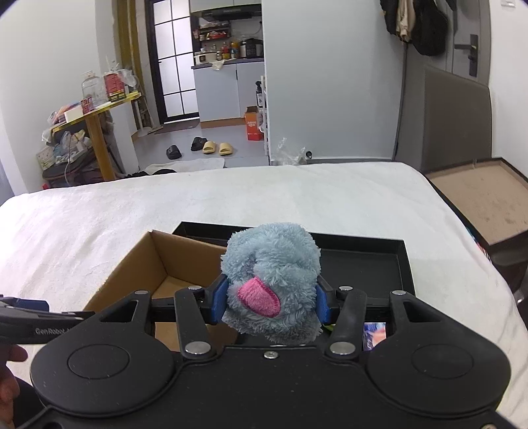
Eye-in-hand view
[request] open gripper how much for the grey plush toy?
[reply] 4.2 cm
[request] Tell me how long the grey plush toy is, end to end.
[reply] 6.0 cm
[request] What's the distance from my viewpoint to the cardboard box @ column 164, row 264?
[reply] 33.5 cm
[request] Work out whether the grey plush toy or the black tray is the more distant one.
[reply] the black tray
